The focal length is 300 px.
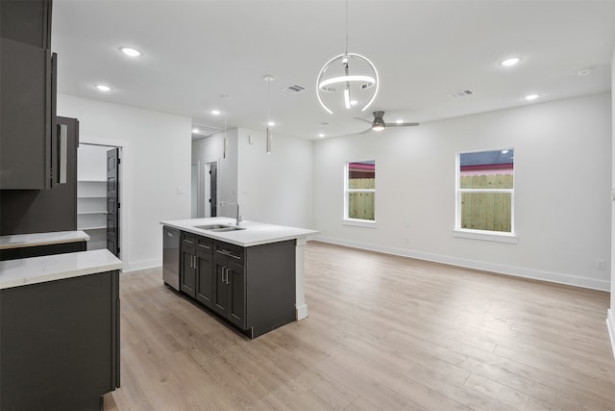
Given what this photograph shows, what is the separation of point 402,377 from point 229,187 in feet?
18.1

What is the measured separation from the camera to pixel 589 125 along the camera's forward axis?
4176 mm

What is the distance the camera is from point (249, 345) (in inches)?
103

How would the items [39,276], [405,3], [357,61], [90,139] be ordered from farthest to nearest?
1. [90,139]
2. [357,61]
3. [405,3]
4. [39,276]

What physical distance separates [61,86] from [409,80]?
4508 mm

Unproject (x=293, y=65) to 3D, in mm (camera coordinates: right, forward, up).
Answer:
(-152, 3264, 1521)

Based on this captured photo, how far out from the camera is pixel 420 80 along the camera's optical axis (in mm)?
3674

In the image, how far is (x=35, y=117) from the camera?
62.1 inches

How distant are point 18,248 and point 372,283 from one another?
394cm

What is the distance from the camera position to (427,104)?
15.3 ft

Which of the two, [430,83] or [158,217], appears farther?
[158,217]

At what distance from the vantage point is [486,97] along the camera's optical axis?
4.30 metres

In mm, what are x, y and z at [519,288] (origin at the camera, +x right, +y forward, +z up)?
(2990, 4219, -1166)

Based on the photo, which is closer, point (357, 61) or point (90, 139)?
point (357, 61)

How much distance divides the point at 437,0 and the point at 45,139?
2649 mm

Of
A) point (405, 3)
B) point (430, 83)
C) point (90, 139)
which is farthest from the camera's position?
point (90, 139)

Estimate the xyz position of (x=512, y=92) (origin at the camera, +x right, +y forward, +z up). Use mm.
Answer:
(2801, 4082, 1535)

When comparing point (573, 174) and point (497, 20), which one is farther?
point (573, 174)

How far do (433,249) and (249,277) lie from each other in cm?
428

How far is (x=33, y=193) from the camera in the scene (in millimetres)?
2996

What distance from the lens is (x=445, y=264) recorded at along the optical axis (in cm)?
557

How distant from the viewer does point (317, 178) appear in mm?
8070

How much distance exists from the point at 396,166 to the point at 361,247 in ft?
6.62
